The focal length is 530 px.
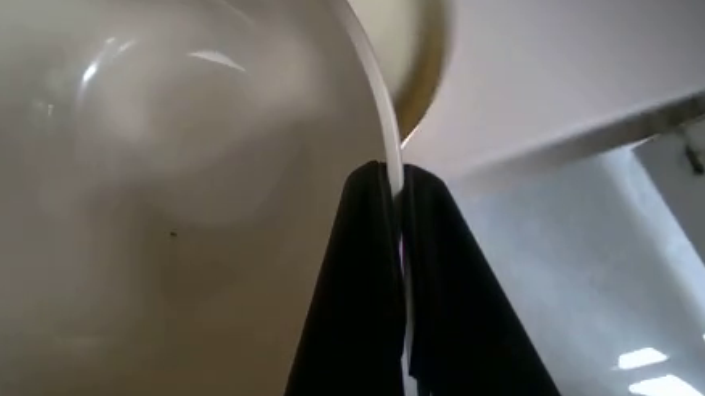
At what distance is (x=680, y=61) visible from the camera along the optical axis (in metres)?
0.23

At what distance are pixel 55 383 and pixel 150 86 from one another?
0.333 feet

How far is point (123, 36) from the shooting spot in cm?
17.9

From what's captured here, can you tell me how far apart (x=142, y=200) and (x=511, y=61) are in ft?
0.59

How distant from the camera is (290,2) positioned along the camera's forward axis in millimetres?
154

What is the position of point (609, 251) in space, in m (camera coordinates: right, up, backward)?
(0.301, -0.063, -0.612)

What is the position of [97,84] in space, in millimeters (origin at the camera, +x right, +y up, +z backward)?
(-89, 40, -185)

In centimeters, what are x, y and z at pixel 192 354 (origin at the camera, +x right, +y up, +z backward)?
(-5.3, -5.2, -17.5)

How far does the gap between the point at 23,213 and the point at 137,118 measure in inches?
1.95

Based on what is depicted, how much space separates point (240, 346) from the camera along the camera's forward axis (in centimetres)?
17.3

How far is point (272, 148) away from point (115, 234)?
6.5 cm

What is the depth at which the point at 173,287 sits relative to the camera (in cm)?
19.0

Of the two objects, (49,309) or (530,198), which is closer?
(49,309)

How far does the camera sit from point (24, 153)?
179 mm

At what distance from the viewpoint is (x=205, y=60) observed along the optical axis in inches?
7.16

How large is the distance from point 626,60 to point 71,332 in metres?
0.25

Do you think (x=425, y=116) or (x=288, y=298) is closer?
(x=288, y=298)

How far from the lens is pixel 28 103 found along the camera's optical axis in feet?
0.58

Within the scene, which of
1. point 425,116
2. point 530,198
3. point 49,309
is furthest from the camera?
point 530,198

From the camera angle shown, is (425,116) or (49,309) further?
(425,116)

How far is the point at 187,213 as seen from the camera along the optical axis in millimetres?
194

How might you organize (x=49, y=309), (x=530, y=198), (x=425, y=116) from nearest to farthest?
(x=49, y=309), (x=425, y=116), (x=530, y=198)

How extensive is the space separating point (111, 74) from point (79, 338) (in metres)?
0.09
